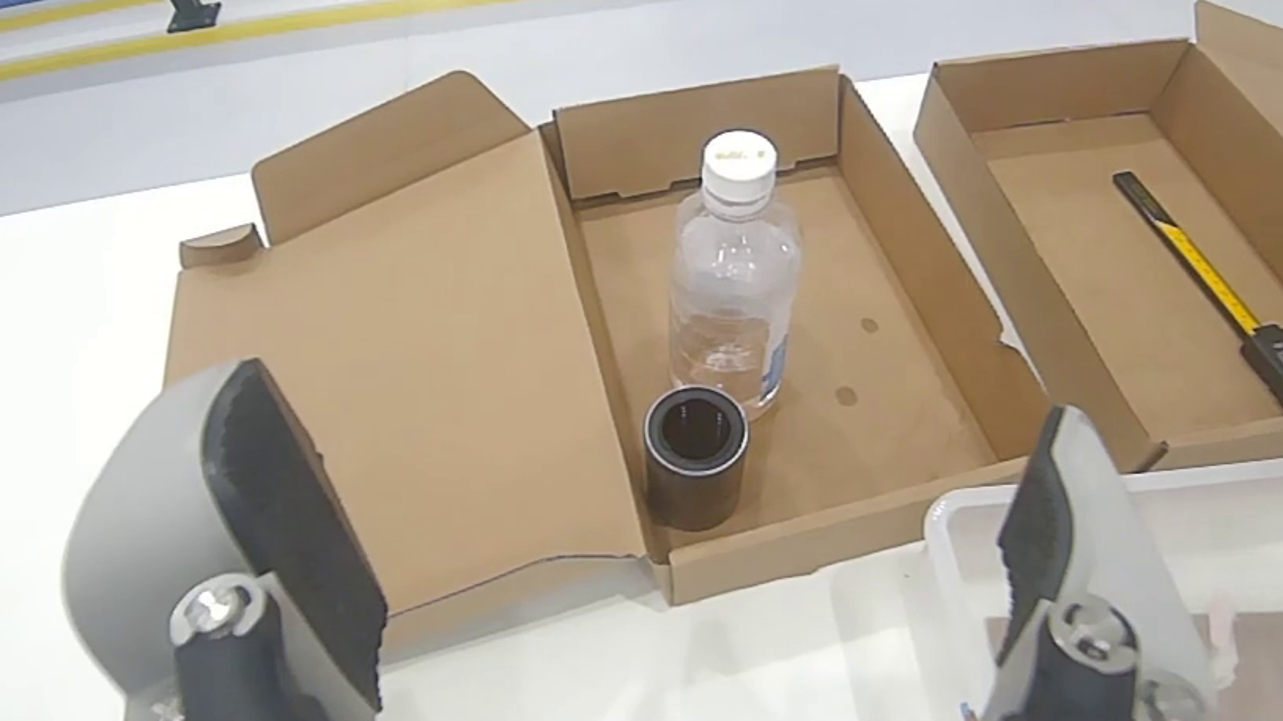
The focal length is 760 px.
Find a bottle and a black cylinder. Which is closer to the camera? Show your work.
Bottle: pixel (732, 232), depth ≈ 32.8 cm
Black cylinder: pixel (698, 433), depth ≈ 38.3 cm
Compare the depths: 32.8 < 38.3
Answer: bottle
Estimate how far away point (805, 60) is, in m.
2.013
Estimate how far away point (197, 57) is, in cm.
210.9
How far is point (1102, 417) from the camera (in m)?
0.397
